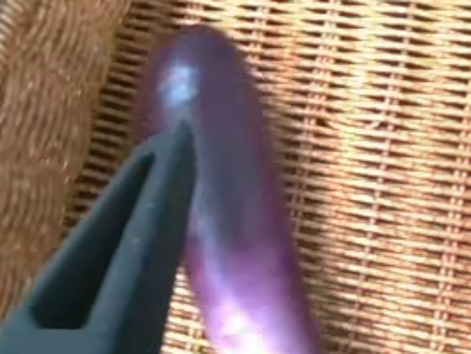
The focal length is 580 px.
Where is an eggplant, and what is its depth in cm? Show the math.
Location: (234, 242)
Edge pixels: (187, 274), (292, 246)
Size in the image = sqrt((292 - 187)^2 + (274 - 246)^2) = 109 px
Actual size ≈ 3.5 cm
Distance from the camera = focal length * actual size / size in the image = 580 * 3.5 / 109 = 18.6 cm
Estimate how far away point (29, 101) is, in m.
0.190
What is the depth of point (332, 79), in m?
0.230
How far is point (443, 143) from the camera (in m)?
0.221
